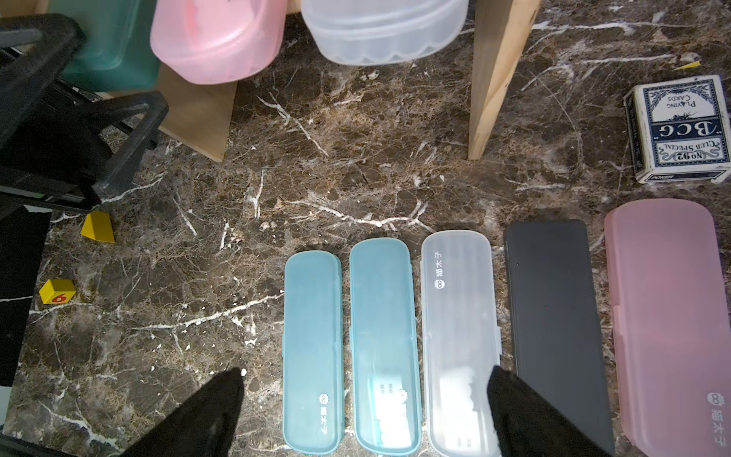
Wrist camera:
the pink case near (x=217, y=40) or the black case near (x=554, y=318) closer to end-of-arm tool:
The pink case.
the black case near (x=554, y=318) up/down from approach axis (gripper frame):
Down: 9.1cm.
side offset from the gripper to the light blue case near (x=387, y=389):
Right: 2.7cm.
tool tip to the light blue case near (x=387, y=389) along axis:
12.1cm.
